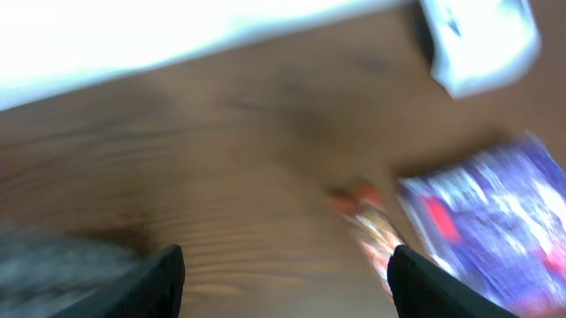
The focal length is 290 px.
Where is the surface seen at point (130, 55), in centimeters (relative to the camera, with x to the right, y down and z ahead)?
(-23.9, -16.2, 44.1)

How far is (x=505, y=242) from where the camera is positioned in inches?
9.66

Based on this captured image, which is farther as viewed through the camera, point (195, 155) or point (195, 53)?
point (195, 53)

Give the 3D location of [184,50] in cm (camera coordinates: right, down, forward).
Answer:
(-15.7, -17.0, 44.5)

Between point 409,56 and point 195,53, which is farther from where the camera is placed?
point 195,53

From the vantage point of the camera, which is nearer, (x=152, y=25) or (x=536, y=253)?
(x=536, y=253)

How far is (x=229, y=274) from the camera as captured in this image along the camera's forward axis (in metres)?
0.342

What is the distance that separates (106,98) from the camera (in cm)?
47.8

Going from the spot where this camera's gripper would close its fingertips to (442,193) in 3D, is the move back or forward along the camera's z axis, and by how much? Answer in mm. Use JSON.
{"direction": "forward", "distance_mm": 184}

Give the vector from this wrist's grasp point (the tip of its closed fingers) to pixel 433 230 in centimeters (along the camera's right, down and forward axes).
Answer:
(14.6, 3.6, 18.4)

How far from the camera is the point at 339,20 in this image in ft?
1.405

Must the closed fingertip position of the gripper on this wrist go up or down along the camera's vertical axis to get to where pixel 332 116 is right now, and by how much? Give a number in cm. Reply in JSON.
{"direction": "up", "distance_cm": 9.2}

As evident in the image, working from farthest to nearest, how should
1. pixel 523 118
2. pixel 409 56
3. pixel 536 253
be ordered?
pixel 409 56
pixel 523 118
pixel 536 253

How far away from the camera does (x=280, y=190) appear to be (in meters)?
0.365

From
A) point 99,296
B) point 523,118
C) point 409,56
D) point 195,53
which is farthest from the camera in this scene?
point 195,53

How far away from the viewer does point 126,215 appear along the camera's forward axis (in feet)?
1.302

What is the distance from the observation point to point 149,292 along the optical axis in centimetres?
7.7

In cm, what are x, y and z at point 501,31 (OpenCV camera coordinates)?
(23.1, -13.7, 30.2)

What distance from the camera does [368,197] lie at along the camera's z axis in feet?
1.115

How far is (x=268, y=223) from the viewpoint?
1.159ft

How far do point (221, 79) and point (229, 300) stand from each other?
12.18 inches

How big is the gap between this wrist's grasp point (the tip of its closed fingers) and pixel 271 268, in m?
0.258

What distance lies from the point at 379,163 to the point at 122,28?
0.390m

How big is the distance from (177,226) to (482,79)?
0.402m

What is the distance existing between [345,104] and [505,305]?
0.872 feet

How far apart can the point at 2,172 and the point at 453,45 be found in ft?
2.246

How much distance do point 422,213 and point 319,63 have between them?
0.814 feet
